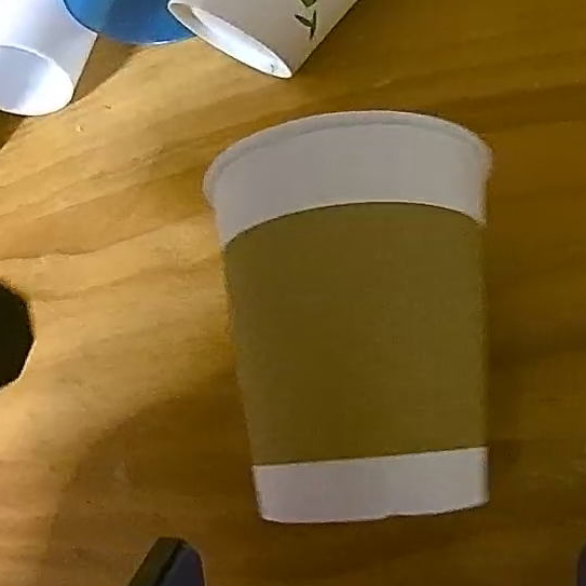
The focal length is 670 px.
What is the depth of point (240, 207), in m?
0.14
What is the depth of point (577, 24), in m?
0.20
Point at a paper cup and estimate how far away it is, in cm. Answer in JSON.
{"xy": [349, 221], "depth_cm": 13.4}
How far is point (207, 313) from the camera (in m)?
0.21
